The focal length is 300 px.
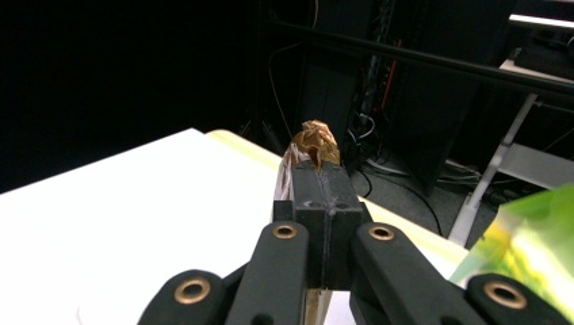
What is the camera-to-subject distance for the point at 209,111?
1.185 meters

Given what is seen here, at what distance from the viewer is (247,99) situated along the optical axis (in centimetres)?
133.1

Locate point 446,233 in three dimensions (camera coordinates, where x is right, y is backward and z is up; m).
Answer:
(0.732, -1.346, -0.328)

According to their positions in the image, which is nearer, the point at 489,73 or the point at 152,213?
the point at 152,213

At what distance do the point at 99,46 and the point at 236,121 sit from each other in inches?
23.89

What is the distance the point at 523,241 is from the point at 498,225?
0.84 inches

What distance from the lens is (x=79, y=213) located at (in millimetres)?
345

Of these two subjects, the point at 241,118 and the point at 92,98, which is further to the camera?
the point at 241,118

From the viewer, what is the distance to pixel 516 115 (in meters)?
1.248

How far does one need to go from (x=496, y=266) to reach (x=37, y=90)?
0.968 meters

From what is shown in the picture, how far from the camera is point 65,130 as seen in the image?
81.7 cm

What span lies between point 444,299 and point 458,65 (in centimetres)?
94.0

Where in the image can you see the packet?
(312, 144)

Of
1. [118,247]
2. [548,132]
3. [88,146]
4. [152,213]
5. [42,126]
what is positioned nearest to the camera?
[118,247]

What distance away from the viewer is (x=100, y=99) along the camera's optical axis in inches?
33.77

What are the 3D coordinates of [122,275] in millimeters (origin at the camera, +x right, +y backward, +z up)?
(-158, -282, -109)

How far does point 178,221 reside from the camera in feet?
1.137

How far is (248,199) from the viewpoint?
387mm
